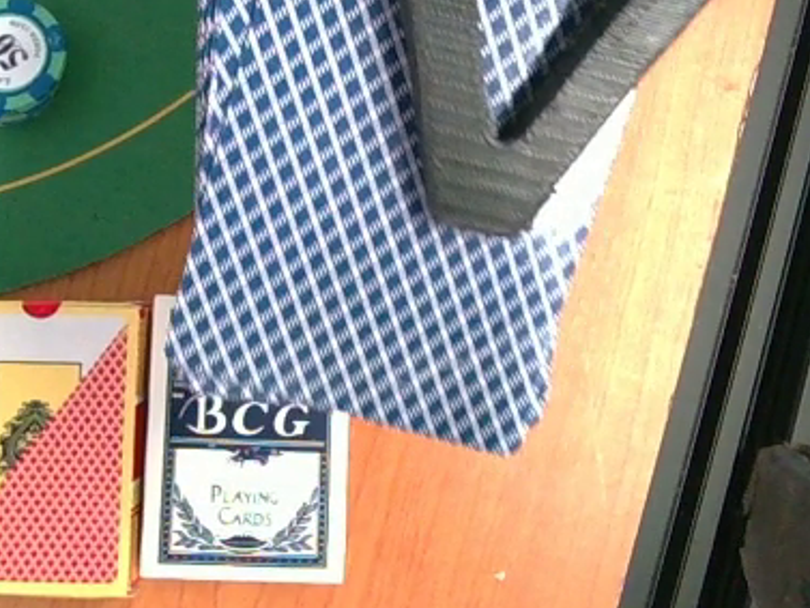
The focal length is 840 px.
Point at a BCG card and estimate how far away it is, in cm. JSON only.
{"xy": [246, 484], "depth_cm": 26.6}
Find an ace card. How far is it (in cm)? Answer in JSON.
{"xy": [41, 441], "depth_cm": 26.8}
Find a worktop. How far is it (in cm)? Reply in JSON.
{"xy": [493, 591], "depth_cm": 28.1}
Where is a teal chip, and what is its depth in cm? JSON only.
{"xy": [5, 59], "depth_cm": 28.8}
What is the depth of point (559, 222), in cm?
13.7
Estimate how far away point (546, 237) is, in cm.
13.7
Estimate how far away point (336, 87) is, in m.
0.132
